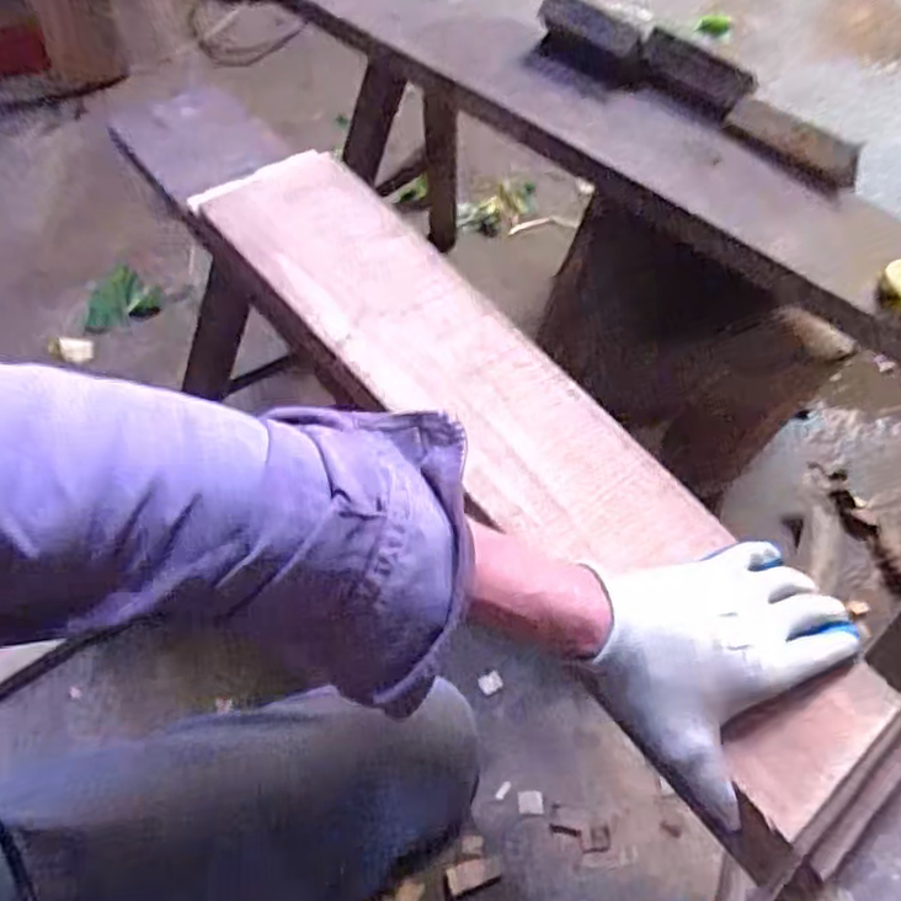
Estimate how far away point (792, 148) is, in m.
0.794
